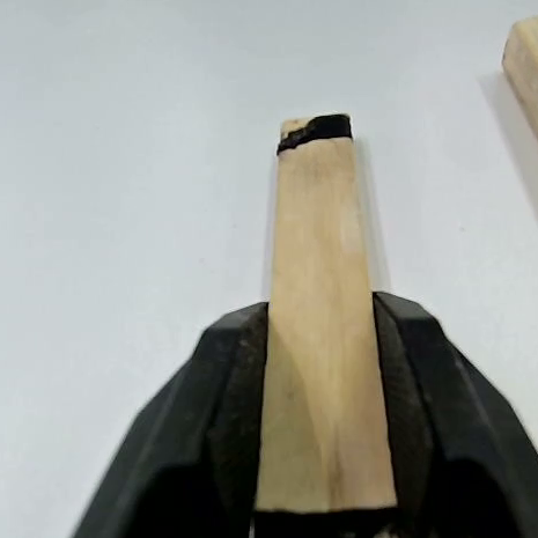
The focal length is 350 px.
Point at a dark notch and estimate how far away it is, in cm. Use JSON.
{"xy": [326, 126], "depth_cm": 13.0}
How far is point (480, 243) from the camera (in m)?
0.118
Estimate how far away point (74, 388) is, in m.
0.109
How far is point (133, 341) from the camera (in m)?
0.115
